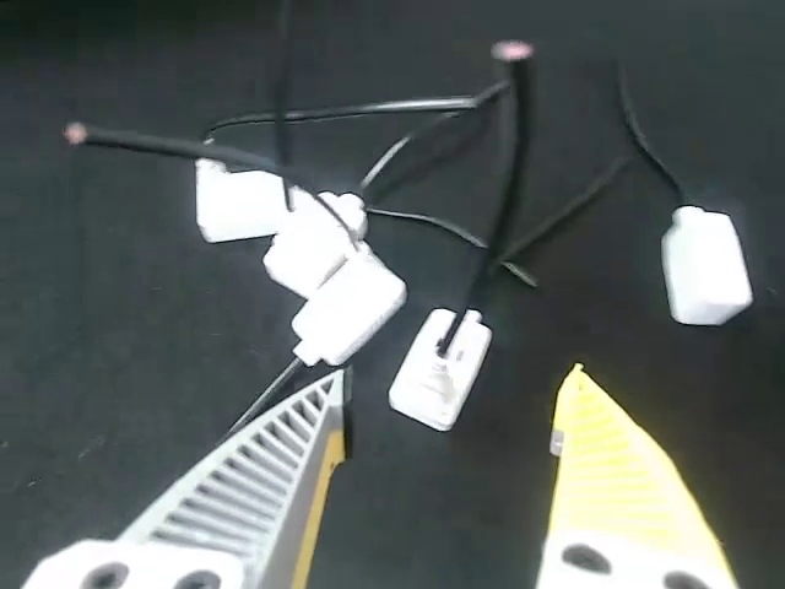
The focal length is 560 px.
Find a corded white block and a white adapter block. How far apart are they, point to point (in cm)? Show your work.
Corded white block: at (350, 307), depth ≈ 25.3 cm
White adapter block: at (432, 385), depth ≈ 23.4 cm
Difference across the image ≈ 4.8 cm
Depth difference = 25.3 − 23.4 = 1.9 cm
Straight-line distance = √(difference across the image² + depth difference²) = √(4.8² + 1.9²) = 5.2 cm
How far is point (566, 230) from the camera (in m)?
0.289
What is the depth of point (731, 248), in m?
0.260
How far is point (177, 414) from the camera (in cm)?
25.7
